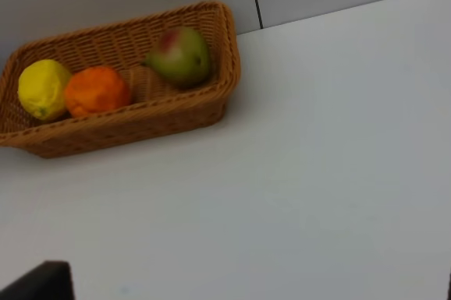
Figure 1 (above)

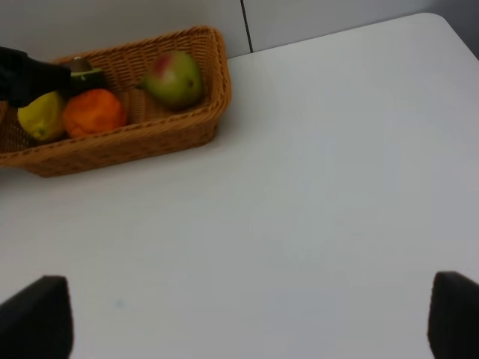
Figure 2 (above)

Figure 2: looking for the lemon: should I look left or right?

left

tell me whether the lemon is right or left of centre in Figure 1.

left

